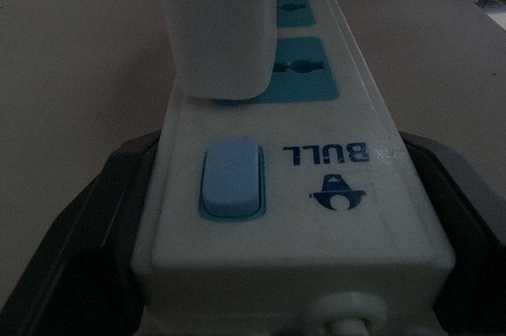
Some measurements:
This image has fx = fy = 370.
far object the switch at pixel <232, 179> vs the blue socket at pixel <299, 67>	blue socket
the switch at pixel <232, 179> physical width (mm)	11
